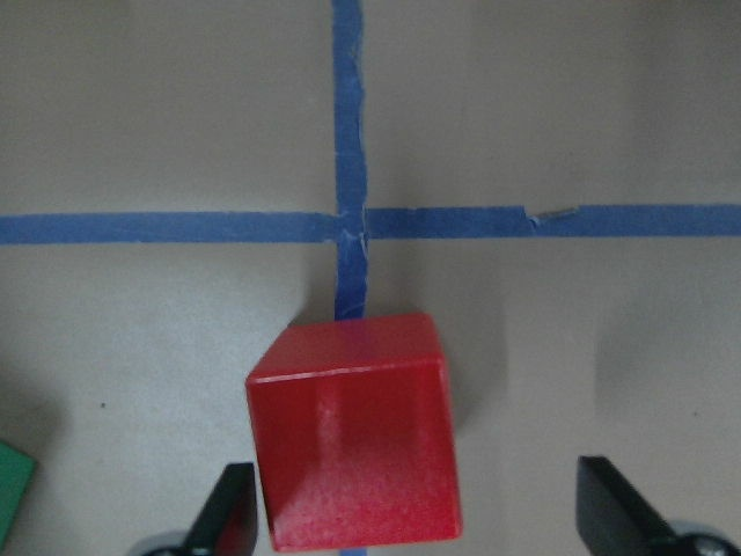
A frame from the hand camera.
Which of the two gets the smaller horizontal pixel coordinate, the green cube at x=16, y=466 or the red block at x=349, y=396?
the green cube
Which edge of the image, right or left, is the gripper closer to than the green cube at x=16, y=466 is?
right
